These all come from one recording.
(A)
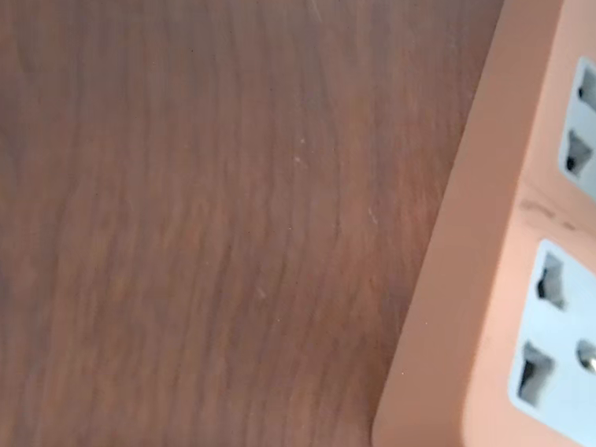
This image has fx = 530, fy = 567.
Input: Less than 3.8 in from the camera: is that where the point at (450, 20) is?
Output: no
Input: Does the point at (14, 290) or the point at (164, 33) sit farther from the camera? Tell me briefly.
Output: The point at (164, 33), I'd say.
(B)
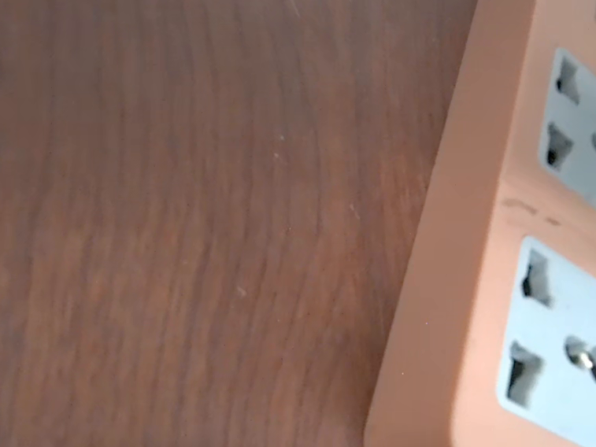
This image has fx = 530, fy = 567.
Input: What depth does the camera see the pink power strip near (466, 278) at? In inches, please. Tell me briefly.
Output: I'd estimate 3.6 in.
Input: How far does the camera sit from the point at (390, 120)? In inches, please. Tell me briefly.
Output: Somewhere near 5.1 in.
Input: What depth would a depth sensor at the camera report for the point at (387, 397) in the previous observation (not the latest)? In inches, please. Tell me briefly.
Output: 4.0 in from the camera.
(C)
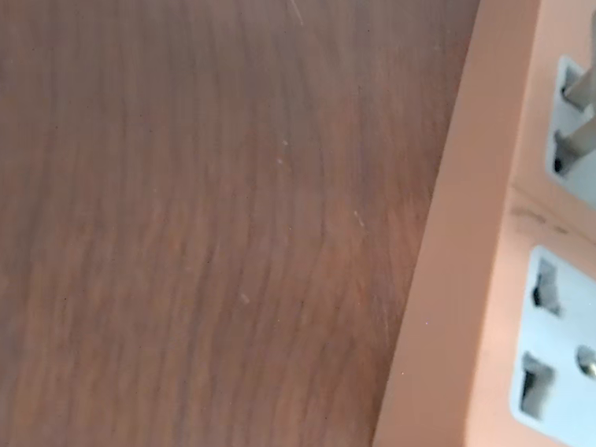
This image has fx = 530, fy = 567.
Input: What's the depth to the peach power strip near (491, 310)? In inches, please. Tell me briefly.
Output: It's 3.3 in away.
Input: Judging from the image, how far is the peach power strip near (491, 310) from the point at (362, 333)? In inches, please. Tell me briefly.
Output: Roughly 1.2 in.
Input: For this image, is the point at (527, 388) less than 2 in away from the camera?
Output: no
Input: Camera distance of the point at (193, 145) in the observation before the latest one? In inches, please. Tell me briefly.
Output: Somewhere near 4.3 in.
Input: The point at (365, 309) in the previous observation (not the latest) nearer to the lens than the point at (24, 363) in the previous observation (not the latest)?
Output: no
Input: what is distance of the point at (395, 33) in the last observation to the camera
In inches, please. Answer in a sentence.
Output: The camera is 5.4 in from the point at (395, 33) in the last observation.
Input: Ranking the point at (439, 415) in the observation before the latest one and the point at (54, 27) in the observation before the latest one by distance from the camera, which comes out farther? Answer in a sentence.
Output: The more distant is the point at (54, 27) in the observation before the latest one.
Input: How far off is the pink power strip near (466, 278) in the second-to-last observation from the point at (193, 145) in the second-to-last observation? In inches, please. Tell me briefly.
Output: My estimate is 2.3 in.
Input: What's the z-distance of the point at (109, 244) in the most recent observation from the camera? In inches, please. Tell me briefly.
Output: Looks like 3.8 in.
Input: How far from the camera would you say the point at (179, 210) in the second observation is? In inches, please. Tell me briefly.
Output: 4.1 in from the camera.
